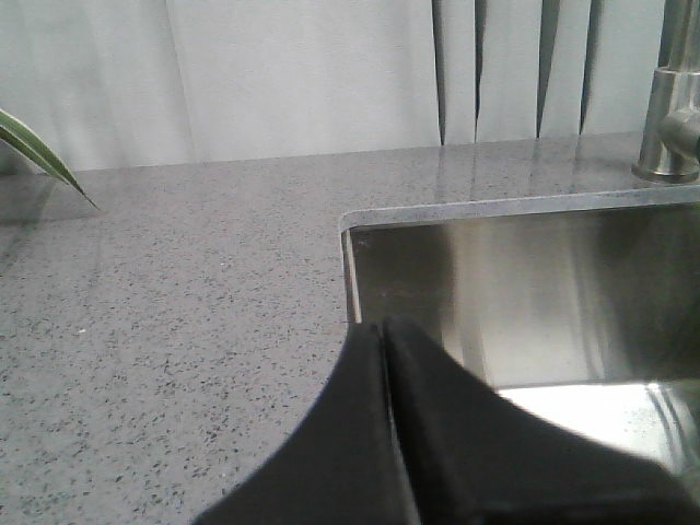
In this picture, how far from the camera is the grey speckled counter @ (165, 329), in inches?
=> 12.2 in.
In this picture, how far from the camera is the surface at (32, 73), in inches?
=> 21.8 in.
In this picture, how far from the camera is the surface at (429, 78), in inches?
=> 21.7 in.
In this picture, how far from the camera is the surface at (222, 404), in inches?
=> 9.9 in.
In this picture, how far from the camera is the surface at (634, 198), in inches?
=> 17.9 in.
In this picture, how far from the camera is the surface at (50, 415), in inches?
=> 10.1 in.
